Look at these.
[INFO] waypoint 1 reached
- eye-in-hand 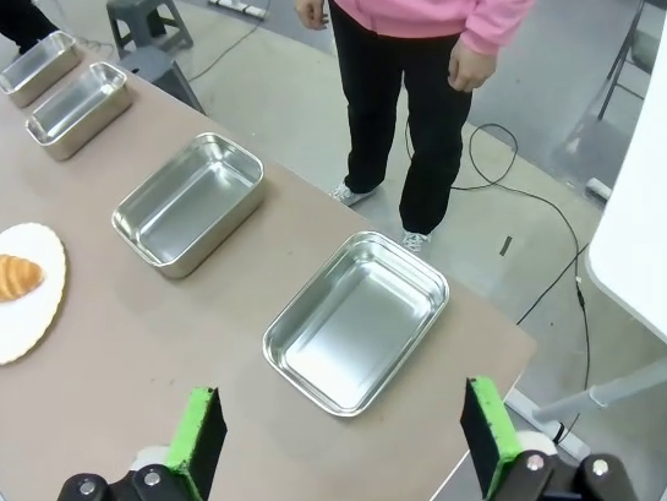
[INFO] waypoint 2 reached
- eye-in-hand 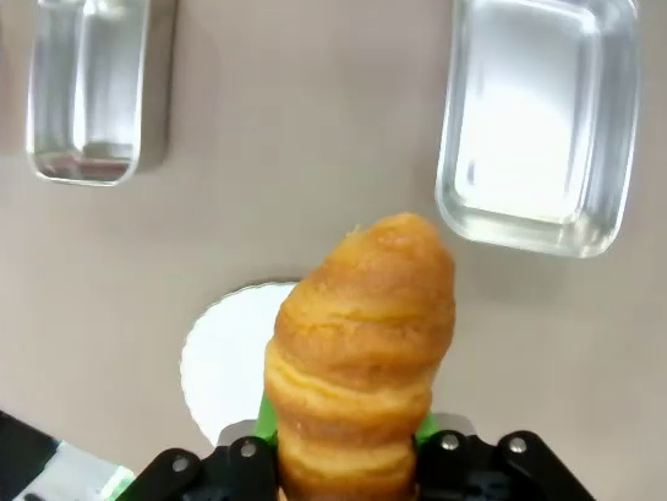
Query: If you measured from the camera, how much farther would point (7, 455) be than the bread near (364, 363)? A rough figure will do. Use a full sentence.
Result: The extra depth of point (7, 455) over the bread near (364, 363) is 48 inches.
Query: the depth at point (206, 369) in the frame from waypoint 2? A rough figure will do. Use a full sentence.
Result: In camera coordinates, point (206, 369) in the frame from waypoint 2 has a depth of 15 inches.
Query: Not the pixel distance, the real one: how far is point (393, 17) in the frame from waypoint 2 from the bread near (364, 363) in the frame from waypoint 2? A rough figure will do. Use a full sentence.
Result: From point (393, 17) in the frame from waypoint 2 to the bread near (364, 363) in the frame from waypoint 2 it is 11 inches.
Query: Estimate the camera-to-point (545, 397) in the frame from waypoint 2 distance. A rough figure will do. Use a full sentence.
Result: The z-distance from the camera to point (545, 397) in the frame from waypoint 2 is 14 inches.
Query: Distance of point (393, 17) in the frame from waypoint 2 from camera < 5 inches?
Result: no
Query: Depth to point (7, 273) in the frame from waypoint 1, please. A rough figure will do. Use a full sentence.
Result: Looking through the camera, point (7, 273) in the frame from waypoint 1 is about 20 inches away.
